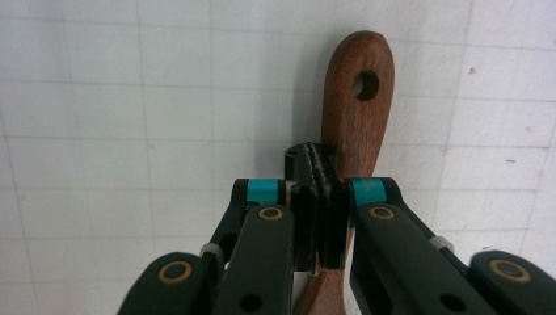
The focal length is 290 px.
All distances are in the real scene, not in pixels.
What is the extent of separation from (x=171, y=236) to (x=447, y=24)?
135mm

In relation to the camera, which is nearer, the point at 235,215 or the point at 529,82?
the point at 235,215

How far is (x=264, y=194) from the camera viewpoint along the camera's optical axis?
0.242 ft

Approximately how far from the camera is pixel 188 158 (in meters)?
0.108

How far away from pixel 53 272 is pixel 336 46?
5.60 inches

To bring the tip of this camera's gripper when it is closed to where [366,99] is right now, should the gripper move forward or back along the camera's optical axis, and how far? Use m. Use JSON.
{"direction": "back", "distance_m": 0.018}

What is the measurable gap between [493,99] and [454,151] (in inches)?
1.00

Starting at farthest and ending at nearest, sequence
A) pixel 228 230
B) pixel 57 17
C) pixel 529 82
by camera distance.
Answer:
1. pixel 529 82
2. pixel 57 17
3. pixel 228 230

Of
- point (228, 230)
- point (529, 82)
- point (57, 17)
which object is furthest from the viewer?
point (529, 82)

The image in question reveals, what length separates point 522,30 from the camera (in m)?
0.109

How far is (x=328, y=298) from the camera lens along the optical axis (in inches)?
4.69

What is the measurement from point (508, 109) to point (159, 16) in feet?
0.457

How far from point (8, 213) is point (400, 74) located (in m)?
0.158

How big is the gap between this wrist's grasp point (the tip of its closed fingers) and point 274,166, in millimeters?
11

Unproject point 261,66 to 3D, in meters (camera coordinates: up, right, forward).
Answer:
(0.033, -0.006, 0.103)

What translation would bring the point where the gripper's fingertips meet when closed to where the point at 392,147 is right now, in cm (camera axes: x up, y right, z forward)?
(1.0, 3.7, 0.3)

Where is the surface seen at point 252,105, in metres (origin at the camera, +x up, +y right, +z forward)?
(0.019, -0.010, 0.106)

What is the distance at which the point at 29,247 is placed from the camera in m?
0.111

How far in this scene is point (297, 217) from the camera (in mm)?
72

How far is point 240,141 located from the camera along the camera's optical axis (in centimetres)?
10.9

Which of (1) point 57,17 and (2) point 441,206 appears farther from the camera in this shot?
(2) point 441,206

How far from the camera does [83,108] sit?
10.0cm

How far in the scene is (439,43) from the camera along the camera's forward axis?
107 millimetres

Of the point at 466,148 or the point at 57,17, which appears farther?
the point at 466,148

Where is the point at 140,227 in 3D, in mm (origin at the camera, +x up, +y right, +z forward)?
(-28, -55, 113)

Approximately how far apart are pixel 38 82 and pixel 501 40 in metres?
0.170

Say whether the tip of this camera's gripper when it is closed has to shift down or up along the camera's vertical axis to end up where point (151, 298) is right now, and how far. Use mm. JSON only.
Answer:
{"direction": "down", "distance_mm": 16}
